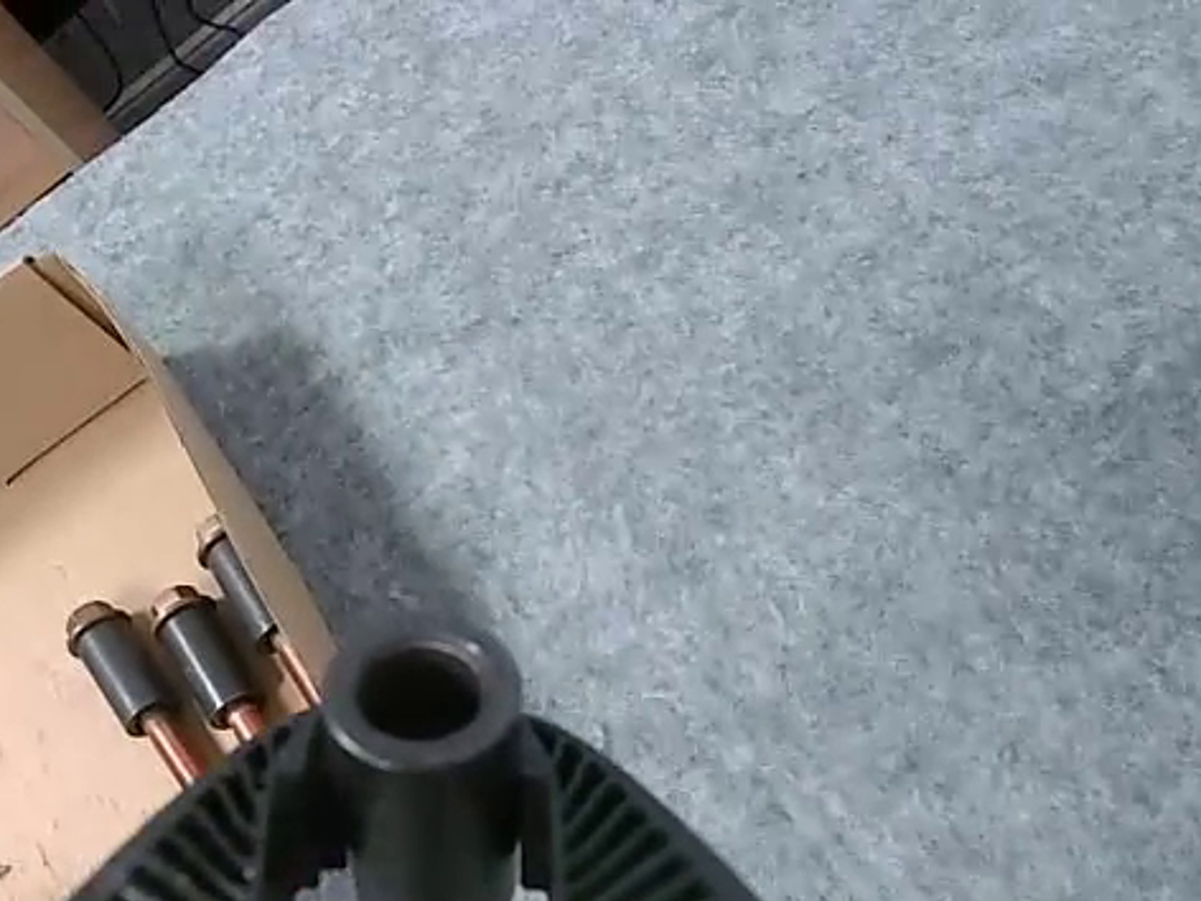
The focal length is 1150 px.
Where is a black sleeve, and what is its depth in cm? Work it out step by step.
Pixel: (428, 853)
Opposite edges: (334, 791), (525, 791)
Apparent size = 525 - 334 = 191 px
Real size ~ 2.0 cm
Distance from the camera = focal length * real size / apparent size = 1150 * 2.0 / 191 = 12.0 cm
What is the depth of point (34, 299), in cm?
33.6
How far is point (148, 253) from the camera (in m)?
0.403
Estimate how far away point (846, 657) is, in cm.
28.3
